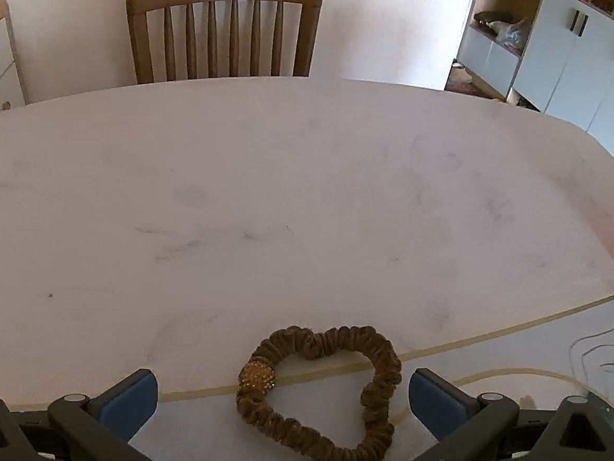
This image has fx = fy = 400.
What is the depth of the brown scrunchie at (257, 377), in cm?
16.8
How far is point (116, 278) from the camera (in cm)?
19.7
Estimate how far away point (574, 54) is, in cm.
145.2
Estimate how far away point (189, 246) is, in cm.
21.5
